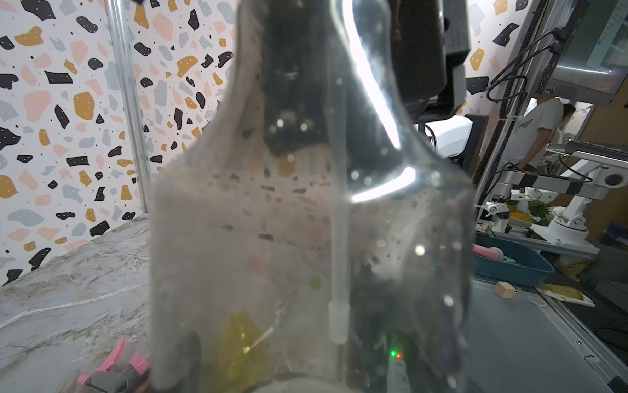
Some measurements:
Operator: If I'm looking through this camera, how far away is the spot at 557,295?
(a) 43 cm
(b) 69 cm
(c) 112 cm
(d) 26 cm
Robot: b
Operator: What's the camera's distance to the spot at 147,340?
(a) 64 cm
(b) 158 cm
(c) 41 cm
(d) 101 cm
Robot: c
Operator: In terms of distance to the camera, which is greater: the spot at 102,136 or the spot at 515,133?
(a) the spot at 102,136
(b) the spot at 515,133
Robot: a
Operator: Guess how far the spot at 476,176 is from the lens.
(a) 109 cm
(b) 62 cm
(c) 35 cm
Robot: b
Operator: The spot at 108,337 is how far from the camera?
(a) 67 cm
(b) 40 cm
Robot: b
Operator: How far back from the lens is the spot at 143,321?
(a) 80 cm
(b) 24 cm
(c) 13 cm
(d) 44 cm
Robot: d
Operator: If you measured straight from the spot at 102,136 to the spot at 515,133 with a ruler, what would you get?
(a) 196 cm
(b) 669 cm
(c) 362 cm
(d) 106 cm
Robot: d
